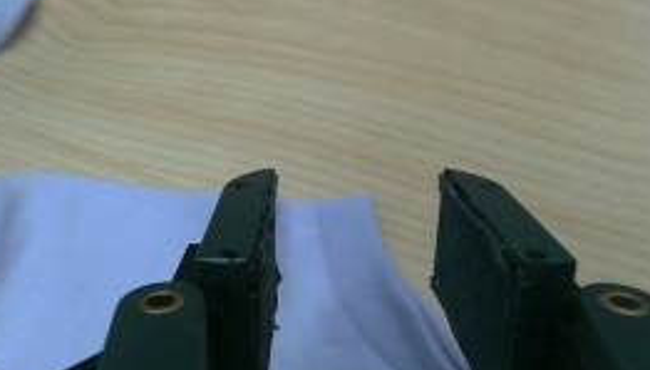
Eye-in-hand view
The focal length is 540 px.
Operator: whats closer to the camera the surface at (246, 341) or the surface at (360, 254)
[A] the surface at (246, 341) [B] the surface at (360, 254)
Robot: A
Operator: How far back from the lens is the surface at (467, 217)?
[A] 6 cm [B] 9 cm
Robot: B
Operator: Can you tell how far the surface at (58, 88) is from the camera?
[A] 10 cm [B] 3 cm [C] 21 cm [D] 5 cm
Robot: C
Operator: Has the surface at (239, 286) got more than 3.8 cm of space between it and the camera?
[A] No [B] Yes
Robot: B
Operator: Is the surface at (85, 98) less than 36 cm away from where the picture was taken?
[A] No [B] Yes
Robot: B
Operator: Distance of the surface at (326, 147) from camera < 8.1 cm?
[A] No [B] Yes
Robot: A
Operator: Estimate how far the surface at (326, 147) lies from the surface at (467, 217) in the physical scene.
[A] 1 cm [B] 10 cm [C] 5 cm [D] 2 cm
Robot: B
